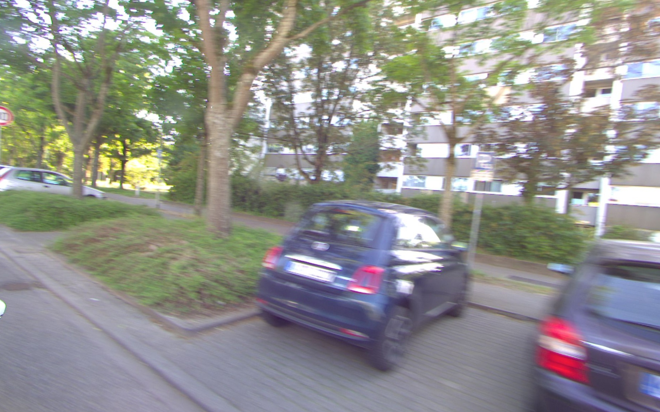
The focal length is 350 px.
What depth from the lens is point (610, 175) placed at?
10.3 metres

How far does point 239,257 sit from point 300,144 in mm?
13434

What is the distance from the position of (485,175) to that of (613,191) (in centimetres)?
2483

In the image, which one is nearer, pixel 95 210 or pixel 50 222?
pixel 50 222

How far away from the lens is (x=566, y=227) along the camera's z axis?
34.4 feet

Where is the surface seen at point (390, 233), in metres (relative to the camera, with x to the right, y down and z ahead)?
(0.59, 0.26, 3.37)

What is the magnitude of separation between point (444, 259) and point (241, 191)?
648 inches

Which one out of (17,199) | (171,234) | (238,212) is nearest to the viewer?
(171,234)

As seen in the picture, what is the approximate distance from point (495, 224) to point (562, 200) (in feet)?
62.6

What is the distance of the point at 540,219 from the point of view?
10791mm

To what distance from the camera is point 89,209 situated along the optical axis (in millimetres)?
9851

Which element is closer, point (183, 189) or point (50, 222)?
point (50, 222)

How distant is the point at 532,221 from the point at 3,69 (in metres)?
19.2

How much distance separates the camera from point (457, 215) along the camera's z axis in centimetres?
1250

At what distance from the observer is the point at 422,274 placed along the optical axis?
3.57 m

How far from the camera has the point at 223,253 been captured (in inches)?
212

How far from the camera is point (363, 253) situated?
10.6 feet

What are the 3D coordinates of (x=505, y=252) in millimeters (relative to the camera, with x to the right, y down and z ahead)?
(5579, 1418, 11026)

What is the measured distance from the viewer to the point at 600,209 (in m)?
25.8

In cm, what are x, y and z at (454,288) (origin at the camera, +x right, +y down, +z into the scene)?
(160, 102, 446)

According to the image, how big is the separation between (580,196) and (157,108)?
131ft

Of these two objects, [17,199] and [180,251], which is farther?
[17,199]

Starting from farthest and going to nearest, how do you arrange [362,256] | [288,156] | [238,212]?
[288,156] → [238,212] → [362,256]
